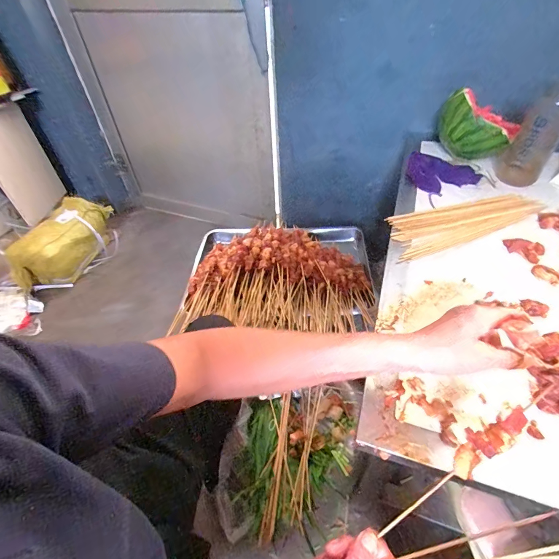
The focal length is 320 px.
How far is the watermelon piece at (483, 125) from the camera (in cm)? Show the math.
Edge pixels: (441, 107), (501, 151)
Actual size: about 17.0 cm
Apparent size = sqrt((501 - 441)^2 + (151 - 107)^2) = 74 px
Depth = focal length * actual size / apparent size = 320 * 17.0 / 74 = 73.5 cm
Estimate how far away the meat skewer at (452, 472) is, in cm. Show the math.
Edge pixels: (378, 537), (541, 397)
Actual size: about 19.4 cm
Apparent size = sqrt((541 - 378)^2 + (537 - 397)^2) = 215 px
Depth = focal length * actual size / apparent size = 320 * 19.4 / 215 = 28.9 cm
